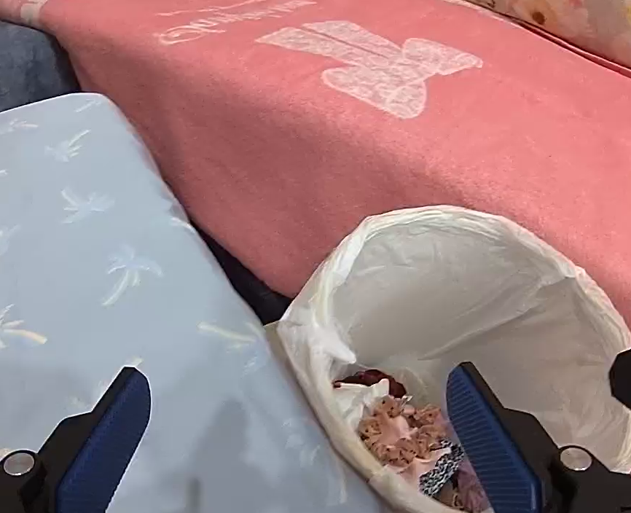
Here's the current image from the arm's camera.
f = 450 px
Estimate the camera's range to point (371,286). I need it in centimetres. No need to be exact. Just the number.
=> 36
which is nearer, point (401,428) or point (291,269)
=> point (401,428)
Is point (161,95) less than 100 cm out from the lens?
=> Yes
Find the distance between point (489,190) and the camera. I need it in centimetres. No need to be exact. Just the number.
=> 34
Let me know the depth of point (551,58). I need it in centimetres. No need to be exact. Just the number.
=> 64
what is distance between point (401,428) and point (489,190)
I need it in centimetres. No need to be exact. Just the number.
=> 22
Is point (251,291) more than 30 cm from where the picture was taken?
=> Yes
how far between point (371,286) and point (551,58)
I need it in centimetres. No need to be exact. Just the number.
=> 58
